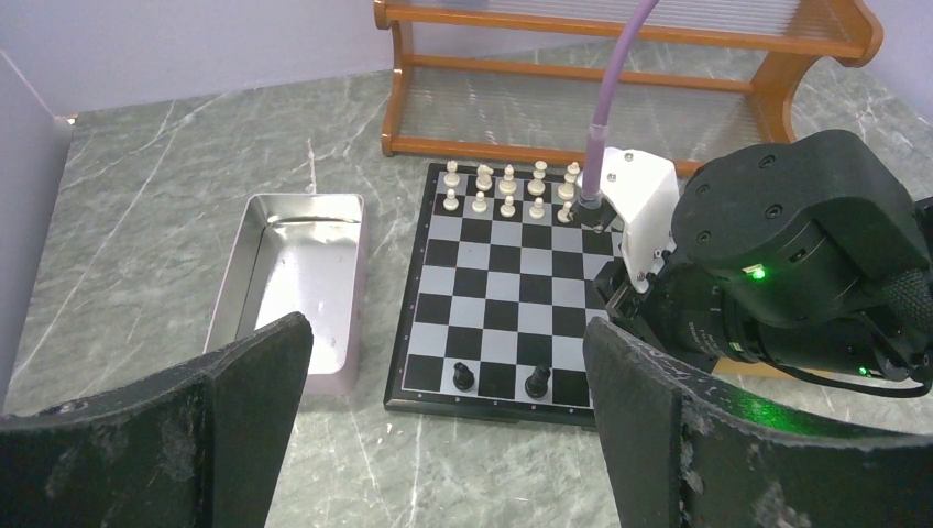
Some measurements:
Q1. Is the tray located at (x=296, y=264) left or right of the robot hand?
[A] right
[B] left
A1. B

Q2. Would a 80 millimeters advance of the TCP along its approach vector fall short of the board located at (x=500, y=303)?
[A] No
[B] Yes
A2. B

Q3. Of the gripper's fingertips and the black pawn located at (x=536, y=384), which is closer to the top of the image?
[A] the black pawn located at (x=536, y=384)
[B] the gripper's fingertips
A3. B

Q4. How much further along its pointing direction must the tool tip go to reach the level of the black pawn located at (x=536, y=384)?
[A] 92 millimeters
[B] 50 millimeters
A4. A

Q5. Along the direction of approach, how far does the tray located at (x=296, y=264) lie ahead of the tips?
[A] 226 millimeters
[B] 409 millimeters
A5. A

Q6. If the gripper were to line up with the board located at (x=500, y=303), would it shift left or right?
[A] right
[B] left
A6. A

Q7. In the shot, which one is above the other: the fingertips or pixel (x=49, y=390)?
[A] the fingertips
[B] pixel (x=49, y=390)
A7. A

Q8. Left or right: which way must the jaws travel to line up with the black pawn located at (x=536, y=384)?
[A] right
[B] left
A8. A

